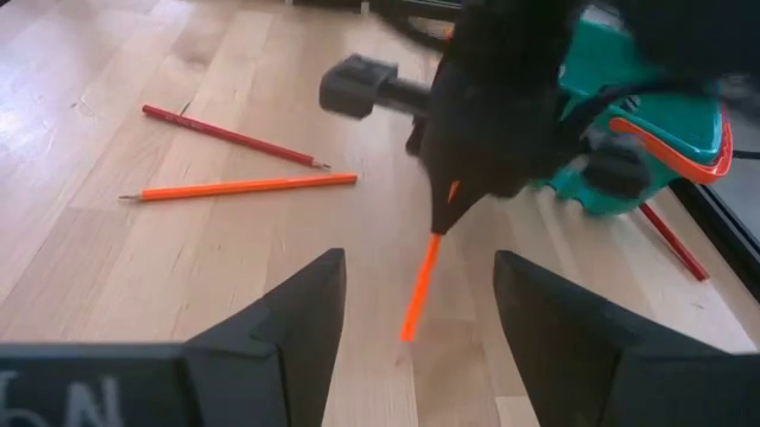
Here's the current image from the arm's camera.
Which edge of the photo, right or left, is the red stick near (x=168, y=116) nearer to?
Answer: Left
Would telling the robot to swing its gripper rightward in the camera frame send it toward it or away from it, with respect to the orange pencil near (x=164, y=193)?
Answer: Away from it
